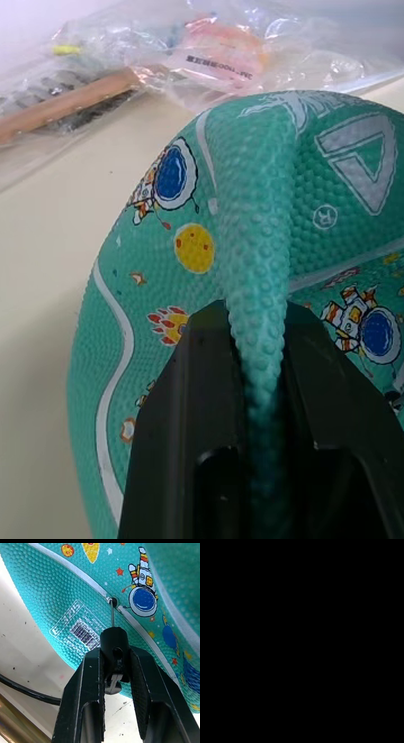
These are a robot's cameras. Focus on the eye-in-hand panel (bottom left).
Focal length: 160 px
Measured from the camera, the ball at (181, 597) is 5.5 centimetres away.
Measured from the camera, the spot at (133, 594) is 10.2 centimetres away.
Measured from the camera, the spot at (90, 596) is 11.9 centimetres away.
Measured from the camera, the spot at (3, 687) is 21.2 centimetres away.
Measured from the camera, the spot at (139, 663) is 7.8 centimetres away.
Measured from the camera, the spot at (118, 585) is 10.6 centimetres away.
